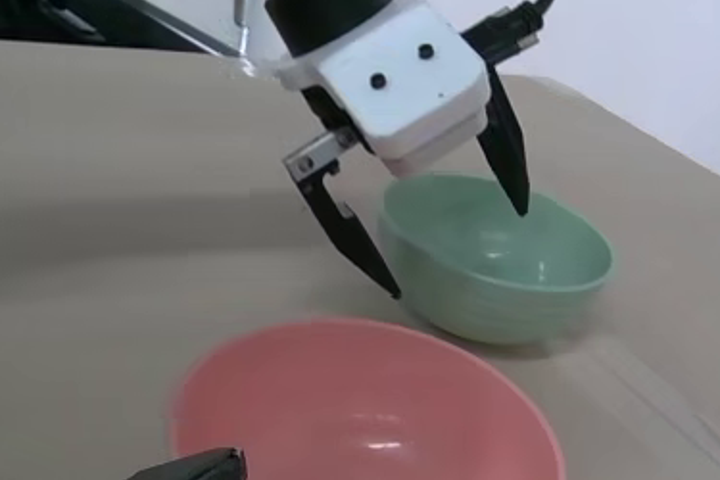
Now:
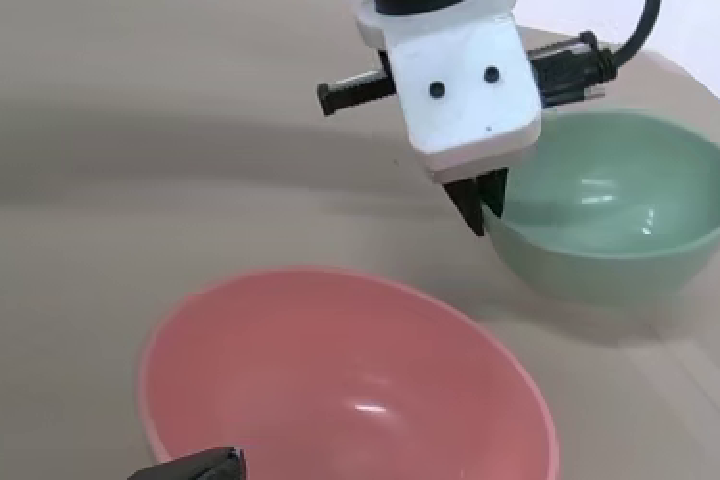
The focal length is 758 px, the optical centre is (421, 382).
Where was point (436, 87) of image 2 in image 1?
moved
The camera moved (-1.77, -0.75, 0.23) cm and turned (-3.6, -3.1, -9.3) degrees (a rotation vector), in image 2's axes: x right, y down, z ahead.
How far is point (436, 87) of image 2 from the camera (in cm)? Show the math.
Same point in image 1: it moved, so can't triangulate
Depth ~ 26.8 cm
